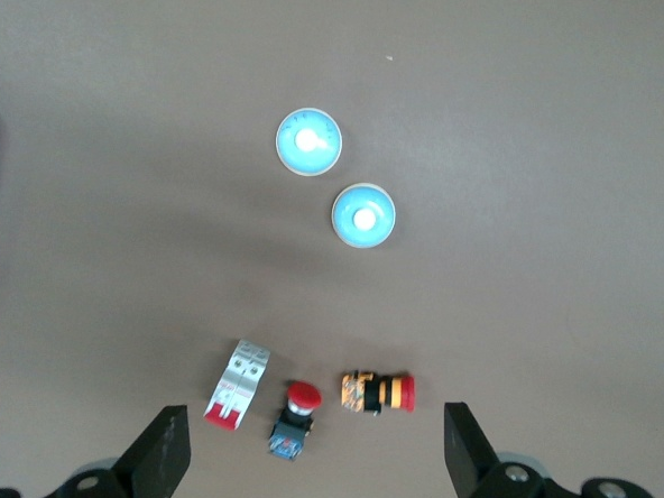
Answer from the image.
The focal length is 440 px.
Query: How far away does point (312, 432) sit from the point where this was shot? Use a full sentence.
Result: In this image, the depth of point (312, 432) is roughly 49.0 centimetres.
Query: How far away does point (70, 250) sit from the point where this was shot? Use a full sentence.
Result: In this image, the depth of point (70, 250) is roughly 46.4 centimetres.
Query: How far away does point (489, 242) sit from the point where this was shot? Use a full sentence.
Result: In this image, the depth of point (489, 242) is roughly 43.9 centimetres.
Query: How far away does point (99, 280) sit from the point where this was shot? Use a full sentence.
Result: In this image, the depth of point (99, 280) is roughly 46.9 centimetres.
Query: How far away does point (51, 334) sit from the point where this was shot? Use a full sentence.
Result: In this image, the depth of point (51, 334) is roughly 48.4 centimetres.
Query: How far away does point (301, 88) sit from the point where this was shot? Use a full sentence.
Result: In this image, the depth of point (301, 88) is roughly 42.2 centimetres.
